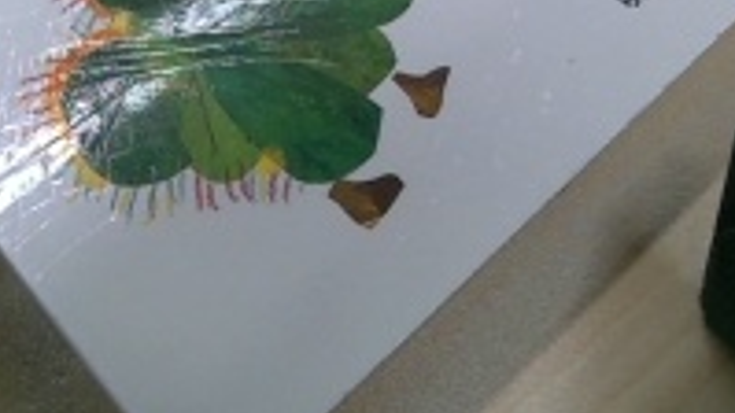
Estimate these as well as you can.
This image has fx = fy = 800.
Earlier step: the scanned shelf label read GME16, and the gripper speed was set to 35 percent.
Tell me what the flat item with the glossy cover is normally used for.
It looks like a picture book, which is normally used for reading.
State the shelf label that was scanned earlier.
The scanned shelf label was GME16.
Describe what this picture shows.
A close, slightly blurry view shows part of a glossy white cover illustrated with green rounded shapes, colorful bristles and two brown feet, lying on a grayish-brown surface with a dark object at the right edge.
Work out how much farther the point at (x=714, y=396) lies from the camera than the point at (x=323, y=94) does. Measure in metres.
0.020
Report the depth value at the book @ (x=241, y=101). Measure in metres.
0.081
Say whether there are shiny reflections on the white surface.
Yes, there are bright reflections on the white surface, mostly toward the left.
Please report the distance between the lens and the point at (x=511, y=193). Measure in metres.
0.083
